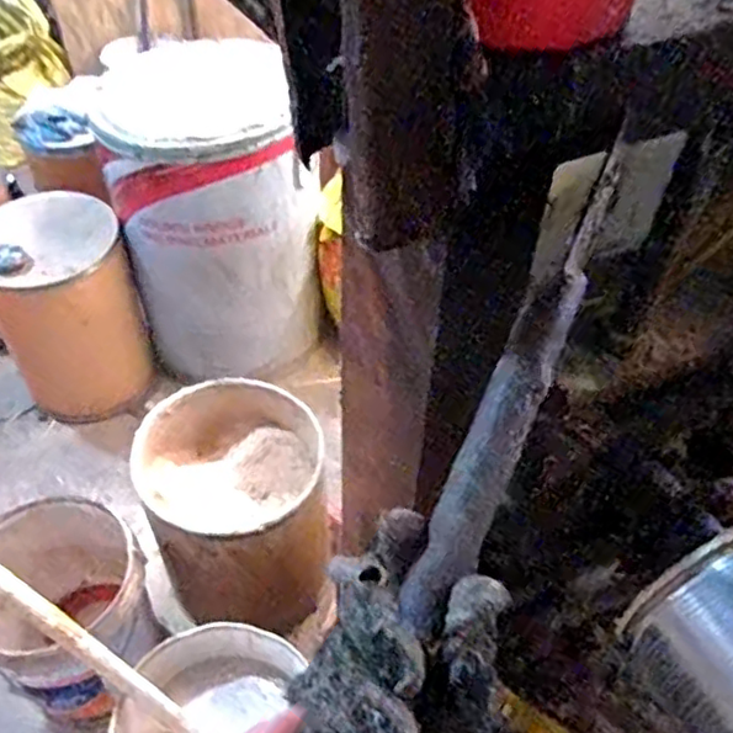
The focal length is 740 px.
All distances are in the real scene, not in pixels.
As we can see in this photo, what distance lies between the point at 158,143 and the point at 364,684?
132.3 cm

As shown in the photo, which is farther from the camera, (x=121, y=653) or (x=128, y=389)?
(x=128, y=389)

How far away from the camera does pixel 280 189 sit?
153.8cm

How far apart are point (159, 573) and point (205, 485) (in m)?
0.278

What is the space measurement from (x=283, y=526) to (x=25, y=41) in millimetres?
1907

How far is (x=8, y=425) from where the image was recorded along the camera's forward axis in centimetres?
172.8

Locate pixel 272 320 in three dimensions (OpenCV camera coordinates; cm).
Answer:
(-22.2, -10.5, 173.6)

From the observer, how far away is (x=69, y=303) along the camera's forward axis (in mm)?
1689

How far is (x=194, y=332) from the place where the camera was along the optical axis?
5.656ft

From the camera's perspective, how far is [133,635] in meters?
1.114

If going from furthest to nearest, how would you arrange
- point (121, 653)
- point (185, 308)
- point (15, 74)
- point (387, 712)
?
point (15, 74), point (185, 308), point (121, 653), point (387, 712)

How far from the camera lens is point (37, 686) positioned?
108.0cm

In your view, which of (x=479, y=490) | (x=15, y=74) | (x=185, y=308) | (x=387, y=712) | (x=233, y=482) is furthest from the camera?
(x=15, y=74)

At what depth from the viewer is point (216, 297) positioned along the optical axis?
1.662 metres

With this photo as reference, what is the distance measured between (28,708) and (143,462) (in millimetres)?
494

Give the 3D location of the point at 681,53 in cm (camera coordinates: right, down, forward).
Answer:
(15.9, -15.7, 41.0)

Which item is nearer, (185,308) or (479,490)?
(479,490)

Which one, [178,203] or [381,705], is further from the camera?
[178,203]

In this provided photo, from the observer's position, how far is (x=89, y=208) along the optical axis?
1620 millimetres

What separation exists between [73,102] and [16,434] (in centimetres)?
86.8

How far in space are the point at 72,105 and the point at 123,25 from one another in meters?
0.702

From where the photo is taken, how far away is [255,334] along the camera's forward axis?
1.756 meters

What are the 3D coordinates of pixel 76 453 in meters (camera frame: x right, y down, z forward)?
(-0.695, 0.209, 1.700)
